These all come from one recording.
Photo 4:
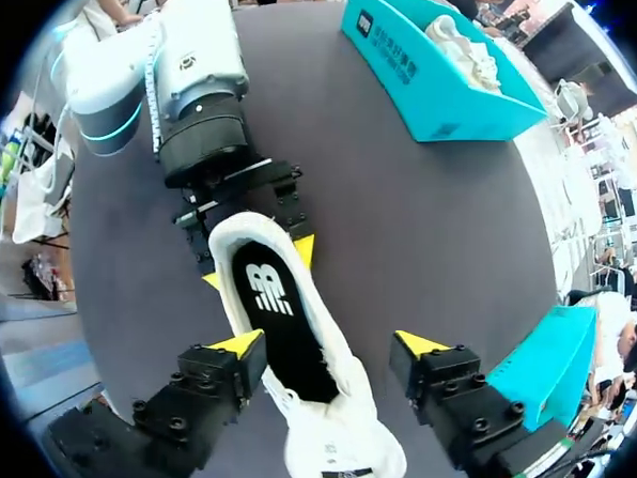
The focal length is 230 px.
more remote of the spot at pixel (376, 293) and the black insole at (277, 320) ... the spot at pixel (376, 293)
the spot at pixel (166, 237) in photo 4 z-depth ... 25 cm
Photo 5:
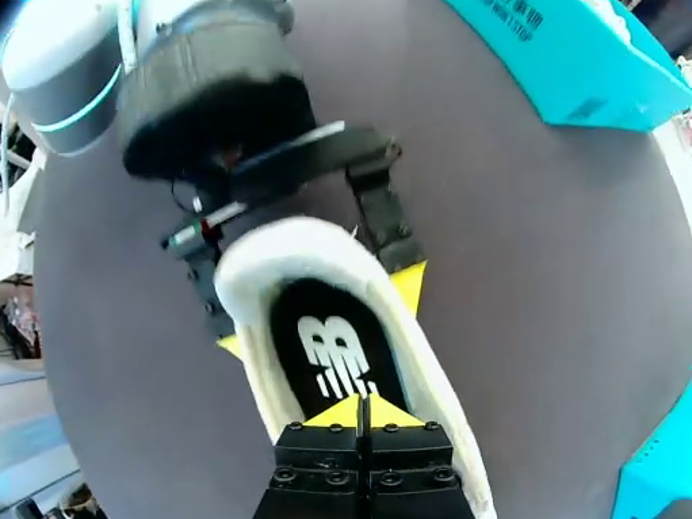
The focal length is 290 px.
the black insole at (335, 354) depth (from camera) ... 14 cm
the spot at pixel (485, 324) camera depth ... 18 cm
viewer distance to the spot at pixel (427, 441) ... 7 cm
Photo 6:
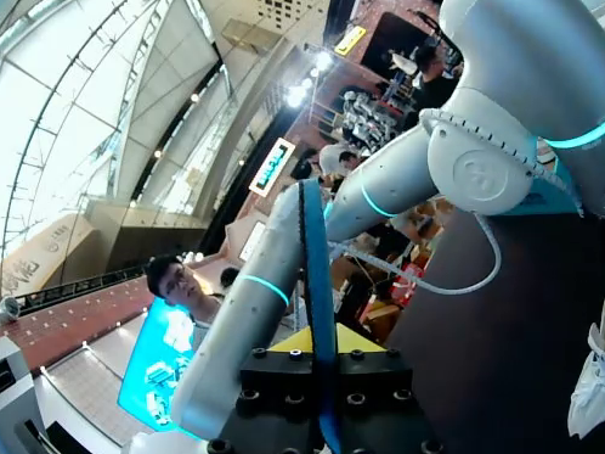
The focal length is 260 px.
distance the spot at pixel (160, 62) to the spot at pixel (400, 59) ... 487 cm
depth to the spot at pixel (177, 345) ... 130 cm
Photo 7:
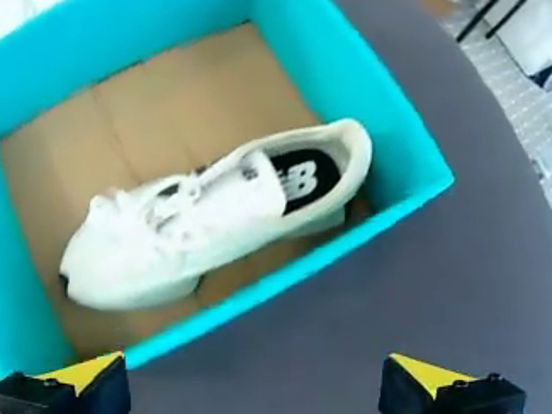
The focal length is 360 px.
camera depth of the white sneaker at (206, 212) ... 26 cm
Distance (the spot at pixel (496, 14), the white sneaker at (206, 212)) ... 219 cm
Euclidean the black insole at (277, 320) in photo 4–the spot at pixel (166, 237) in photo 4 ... 18 cm
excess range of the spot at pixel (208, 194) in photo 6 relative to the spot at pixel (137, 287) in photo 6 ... 309 cm
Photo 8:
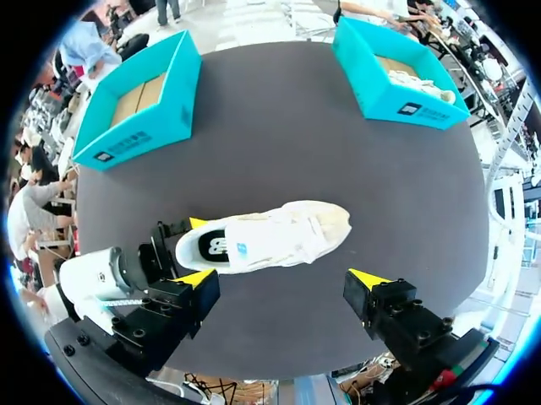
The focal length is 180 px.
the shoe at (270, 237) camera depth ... 24 cm
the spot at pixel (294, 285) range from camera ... 33 cm
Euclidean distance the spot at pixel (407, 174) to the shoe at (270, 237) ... 36 cm
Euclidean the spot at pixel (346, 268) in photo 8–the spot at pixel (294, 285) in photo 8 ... 11 cm
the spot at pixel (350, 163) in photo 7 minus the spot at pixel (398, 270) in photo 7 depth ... -11 cm
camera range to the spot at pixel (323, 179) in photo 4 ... 28 cm
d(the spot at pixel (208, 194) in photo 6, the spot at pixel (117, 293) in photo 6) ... 416 cm
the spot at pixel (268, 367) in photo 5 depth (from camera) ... 11 cm
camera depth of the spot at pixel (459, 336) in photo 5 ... 18 cm
